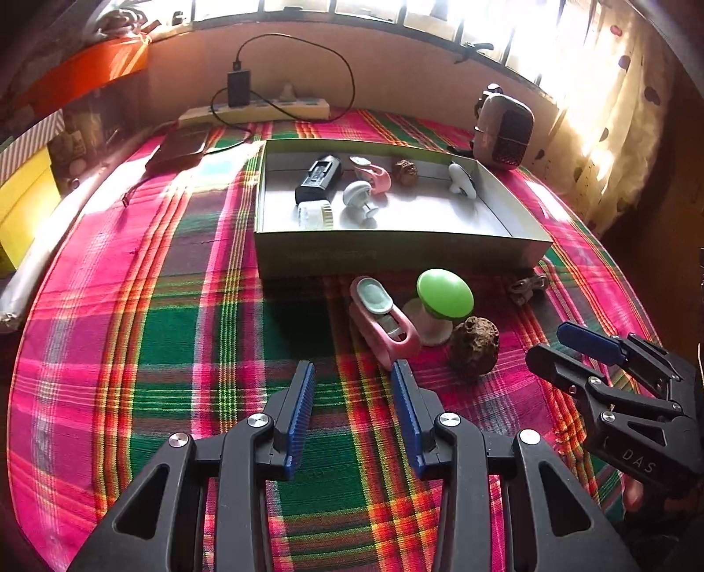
**Question:** What's the camera depth reading for the box seen at (426,235) (centimetres)? No need to be exact. Reply in plain English.
**Answer:** Estimated at 16 cm.

**Question:** How long would the pink clip seen at (387,348) be if I held it up to a ruler (centimetres)? No need to be exact. Reply in plain English.
**Answer:** It measures roughly 5 cm.

**Question:** How far into the scene is the plaid cloth, counting from the camera (centimetres)? No need to be exact. Reply in plain English.
**Answer:** The plaid cloth sits about 13 cm away.

**Question:** If I'm looking through this camera, how far away is the pink clip seen at (387,348) (centimetres)? No need to be exact. Reply in plain English.
**Answer:** 13 cm, roughly.

